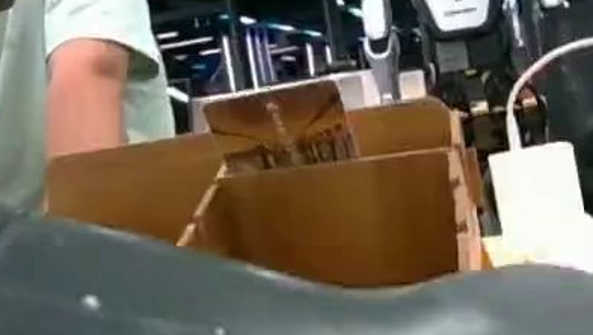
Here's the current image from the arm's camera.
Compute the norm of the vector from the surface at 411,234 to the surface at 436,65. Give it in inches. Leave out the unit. 86.0
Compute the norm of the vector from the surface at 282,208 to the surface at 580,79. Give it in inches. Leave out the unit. 56.6
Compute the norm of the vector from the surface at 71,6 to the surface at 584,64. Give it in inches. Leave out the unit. 46.2
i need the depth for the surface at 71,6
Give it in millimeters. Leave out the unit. 850
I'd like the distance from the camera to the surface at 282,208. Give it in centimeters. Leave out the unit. 26.4
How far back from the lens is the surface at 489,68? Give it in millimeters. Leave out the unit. 2282
